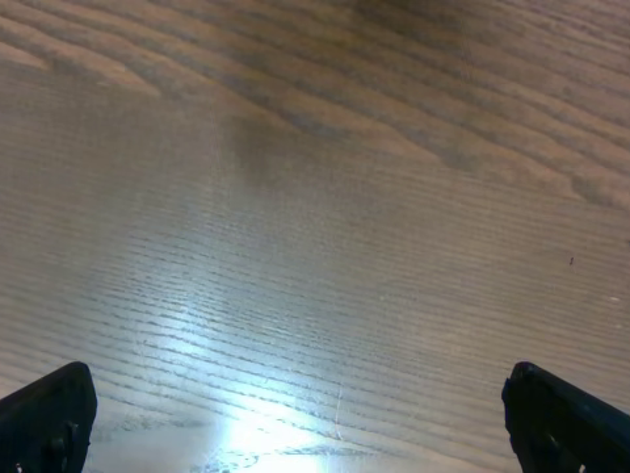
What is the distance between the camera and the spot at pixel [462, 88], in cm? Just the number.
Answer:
24.3
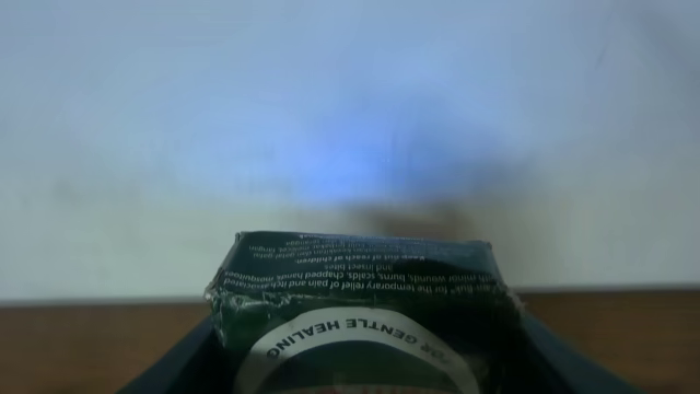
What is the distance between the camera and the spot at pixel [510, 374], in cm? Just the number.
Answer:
6.4
